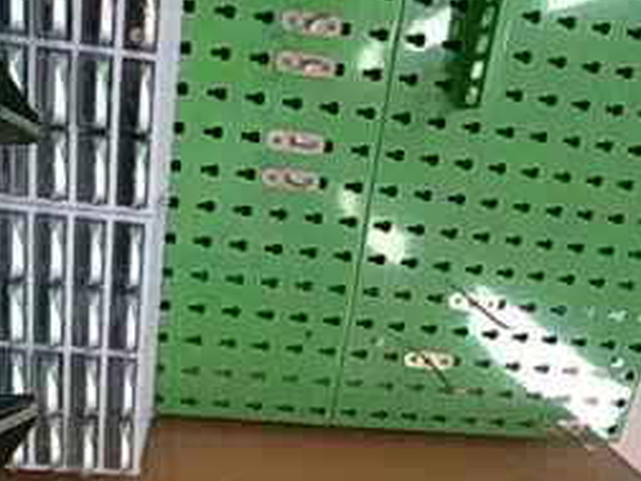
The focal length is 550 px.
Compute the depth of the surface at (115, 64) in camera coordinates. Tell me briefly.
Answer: From the lens, the surface at (115, 64) is about 516mm away.
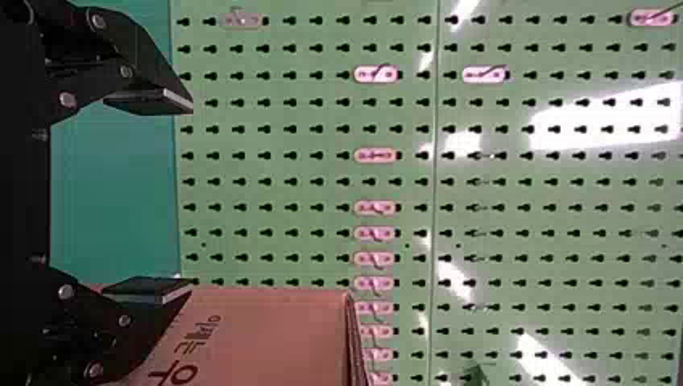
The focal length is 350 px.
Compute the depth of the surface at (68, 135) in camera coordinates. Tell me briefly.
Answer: From the lens, the surface at (68, 135) is about 627mm away.
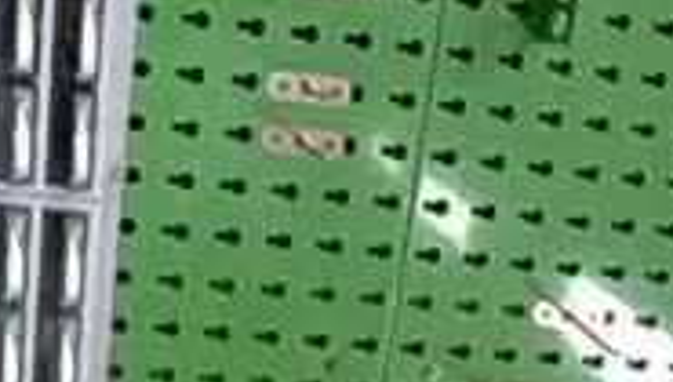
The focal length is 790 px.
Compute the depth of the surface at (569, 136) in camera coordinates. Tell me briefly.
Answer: From the lens, the surface at (569, 136) is about 750mm away.
